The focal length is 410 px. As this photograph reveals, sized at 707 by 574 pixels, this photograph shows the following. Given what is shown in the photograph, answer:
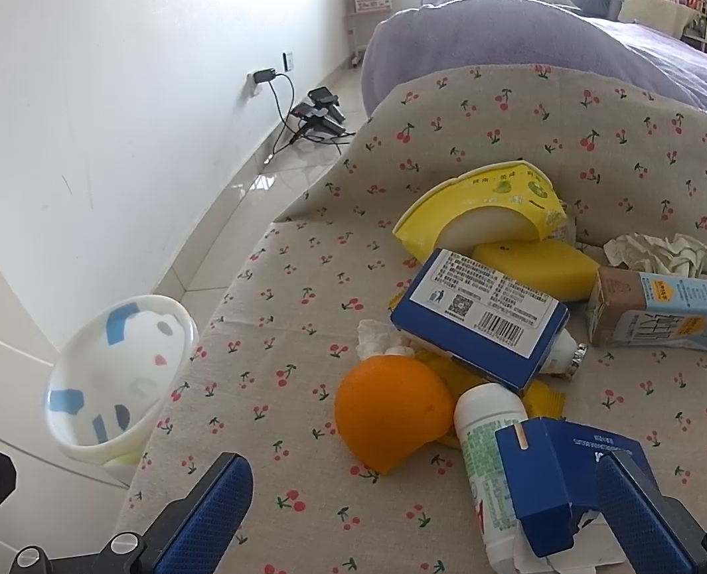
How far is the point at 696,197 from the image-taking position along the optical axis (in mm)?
250

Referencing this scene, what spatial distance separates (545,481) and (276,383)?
187 millimetres

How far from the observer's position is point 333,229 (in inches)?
15.76

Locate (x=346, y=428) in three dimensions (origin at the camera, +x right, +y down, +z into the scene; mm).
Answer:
(-5, 77, 215)

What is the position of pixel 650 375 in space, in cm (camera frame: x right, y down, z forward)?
(20.1, 5.7, 22.1)

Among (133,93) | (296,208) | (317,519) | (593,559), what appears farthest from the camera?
(133,93)

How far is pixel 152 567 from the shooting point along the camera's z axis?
2.29 inches

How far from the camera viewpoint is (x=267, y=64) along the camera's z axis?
1365 mm

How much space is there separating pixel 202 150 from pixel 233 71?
1.080 ft

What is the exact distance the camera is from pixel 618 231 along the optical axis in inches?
11.52

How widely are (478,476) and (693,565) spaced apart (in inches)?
5.51

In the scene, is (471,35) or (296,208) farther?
(296,208)

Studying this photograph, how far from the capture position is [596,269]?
25.5 cm

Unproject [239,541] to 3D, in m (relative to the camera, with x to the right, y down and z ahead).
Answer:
(-0.072, 0.140, 0.194)

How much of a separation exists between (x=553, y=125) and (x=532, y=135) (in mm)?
20

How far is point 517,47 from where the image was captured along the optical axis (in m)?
0.280

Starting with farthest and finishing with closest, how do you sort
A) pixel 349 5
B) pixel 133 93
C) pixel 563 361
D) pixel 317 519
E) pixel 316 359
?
pixel 349 5
pixel 133 93
pixel 316 359
pixel 563 361
pixel 317 519

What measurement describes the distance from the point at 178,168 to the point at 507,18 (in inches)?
32.93

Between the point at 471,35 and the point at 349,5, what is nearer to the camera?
the point at 471,35

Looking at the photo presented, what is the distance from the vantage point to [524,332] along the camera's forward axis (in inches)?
8.16

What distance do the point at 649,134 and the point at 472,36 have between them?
17.1cm

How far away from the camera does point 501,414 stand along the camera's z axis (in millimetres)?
187
